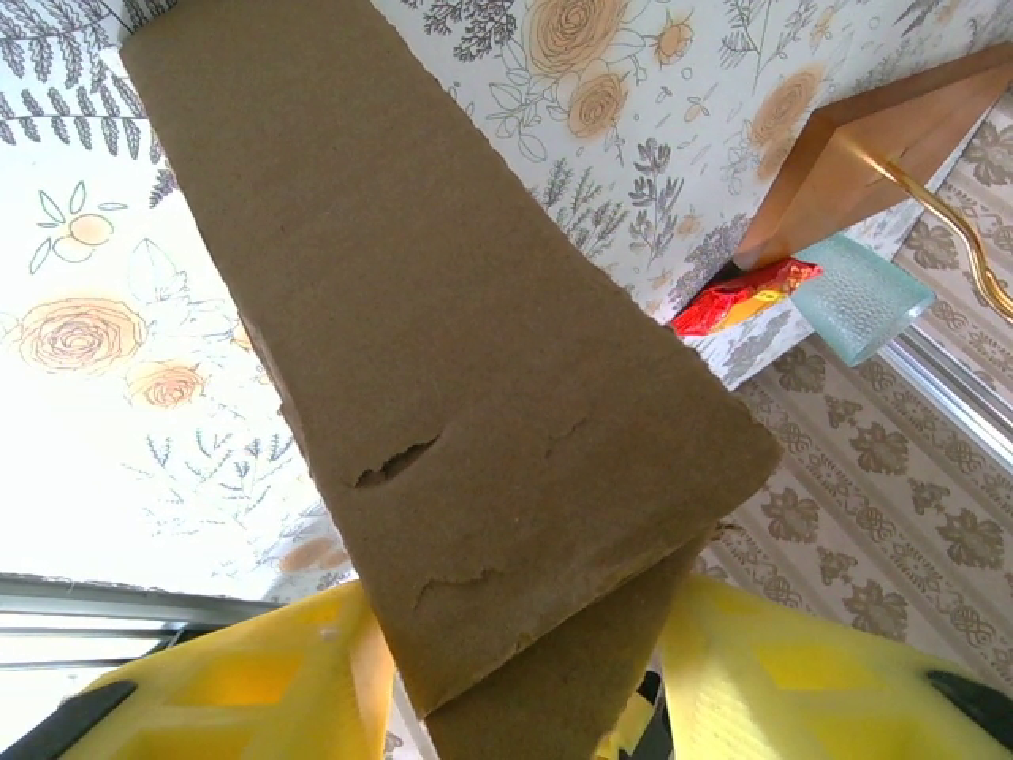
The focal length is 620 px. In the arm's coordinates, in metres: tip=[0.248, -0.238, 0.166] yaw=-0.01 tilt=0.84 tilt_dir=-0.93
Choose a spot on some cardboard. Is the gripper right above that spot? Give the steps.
Cardboard: pixel (515, 442)
Where the gripper would land: (177, 80)
Gap right in the picture ≈ 0.010 m
Gap up in the picture ≈ 0.021 m, after correcting for the viewing angle (in raw pixels, the point is below the landing spot)
Picture right, in the arm's axes = (cos(yaw), sin(yaw)) = (cos(-0.01), sin(-0.01)) = (1.000, -0.010)
Picture up, in the arm's axes = (-sin(yaw), cos(yaw)) = (0.010, 1.000)
Move = gap right × picture right + gap up × picture up = 0.010 × (1.000, -0.010) + 0.021 × (0.010, 1.000) = (0.010, 0.021) m
Target = tip + move = (0.248, -0.238) + (0.010, 0.021) = (0.258, -0.217) m
Length of the move = √(0.010² + 0.021²) = 0.023 m
Lined up (within 0.02 m)? 0.023 ≥ 0.02, so no
